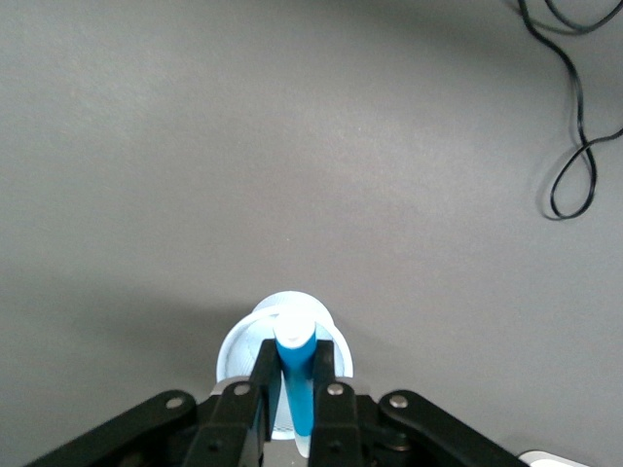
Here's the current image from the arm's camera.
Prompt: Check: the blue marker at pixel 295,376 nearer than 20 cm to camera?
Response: Yes.

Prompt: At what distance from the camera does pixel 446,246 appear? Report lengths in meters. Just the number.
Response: 0.353

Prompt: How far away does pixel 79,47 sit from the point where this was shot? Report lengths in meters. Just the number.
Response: 0.337

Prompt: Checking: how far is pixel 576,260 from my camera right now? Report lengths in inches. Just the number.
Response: 14.2

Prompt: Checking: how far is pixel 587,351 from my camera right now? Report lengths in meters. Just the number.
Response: 0.360

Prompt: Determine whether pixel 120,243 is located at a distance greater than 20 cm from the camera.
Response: Yes.

